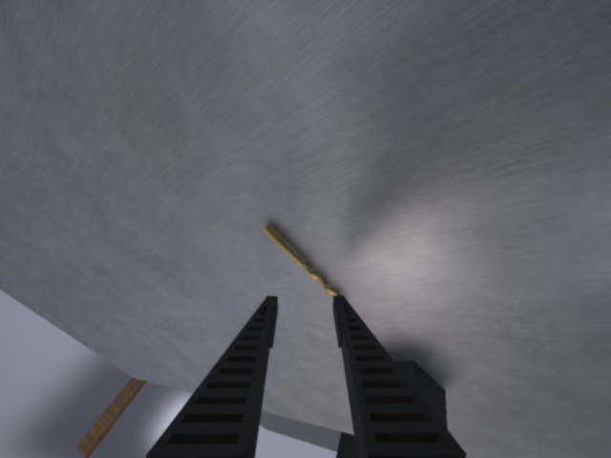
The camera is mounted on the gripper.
I'd like to know which is nearer the camera: the spot at (457, 391) or the spot at (270, 234). Answer in a sentence.
The spot at (270, 234) is nearer.

In this picture, how far from the camera is the spot at (192, 378)? Tell me briefly.
Estimated at 551 mm.

What's the camera's distance to the spot at (26, 215)? Answer in a sentence.
It's roughly 302 mm from the lens.

How far does the camera sit from the spot at (234, 307)? Tell me briefly.
Around 261 mm.

